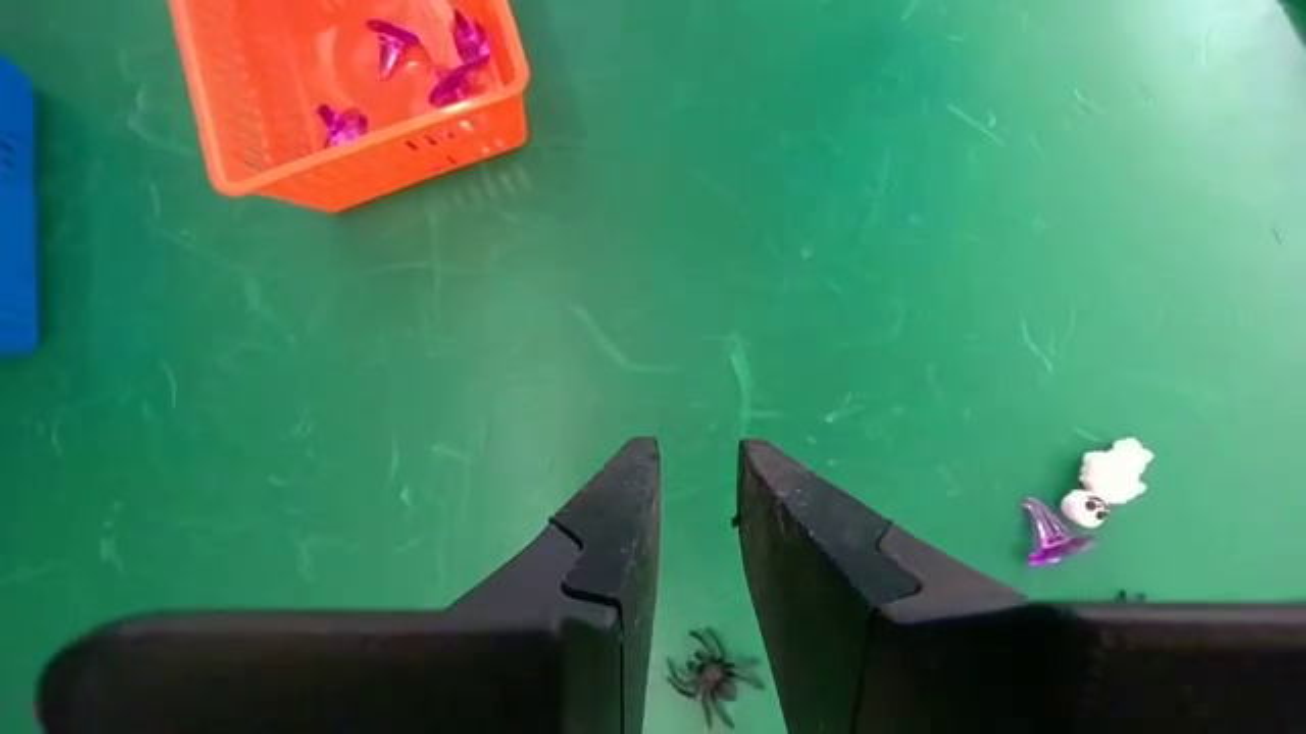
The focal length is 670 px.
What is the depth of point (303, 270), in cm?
27.4
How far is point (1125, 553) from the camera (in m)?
0.23
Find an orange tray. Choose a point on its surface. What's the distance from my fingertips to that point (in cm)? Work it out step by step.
Where the fingertips would meet: pixel (713, 479), depth ≈ 10.9 cm
Orange tray: pixel (278, 54), depth ≈ 28.1 cm
Forward = object depth - fingertip depth = 28.1 - 10.9 = 17.2 cm
Right of the fingertips ≈ -16.9 cm
Down from the fingertips ≈ -15.2 cm
Straight-line distance = sqrt(forward^2 + right^2 + down^2) = sqrt(17.2^2 + (-16.9)^2 + (-15.2)^2) = 28.5 cm
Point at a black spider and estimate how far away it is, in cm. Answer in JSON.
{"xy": [700, 679], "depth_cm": 23.7}
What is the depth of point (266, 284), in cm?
27.4
